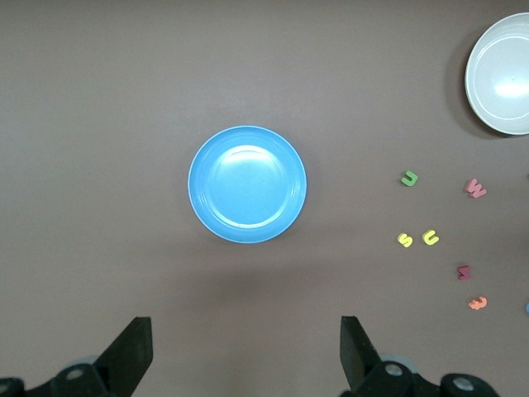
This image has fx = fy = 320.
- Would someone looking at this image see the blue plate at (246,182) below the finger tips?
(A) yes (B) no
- (B) no
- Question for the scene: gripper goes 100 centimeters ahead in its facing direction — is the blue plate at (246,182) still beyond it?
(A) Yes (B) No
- (B) No
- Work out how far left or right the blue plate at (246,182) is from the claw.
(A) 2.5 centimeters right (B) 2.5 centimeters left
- (B) 2.5 centimeters left
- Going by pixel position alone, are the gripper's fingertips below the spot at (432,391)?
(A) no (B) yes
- (A) no
